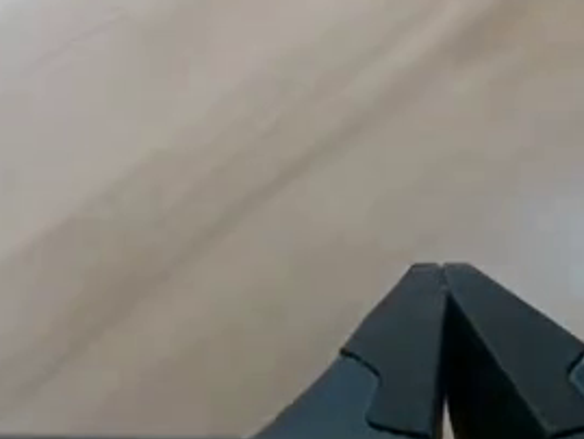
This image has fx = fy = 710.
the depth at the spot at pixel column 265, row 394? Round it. 14 centimeters
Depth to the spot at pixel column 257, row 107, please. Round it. 15 centimeters
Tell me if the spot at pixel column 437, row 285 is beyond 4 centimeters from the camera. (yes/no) Yes
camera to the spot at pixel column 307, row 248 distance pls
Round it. 14 centimeters
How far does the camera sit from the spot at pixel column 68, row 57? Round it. 15 centimeters
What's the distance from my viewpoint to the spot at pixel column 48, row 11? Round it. 15 centimeters
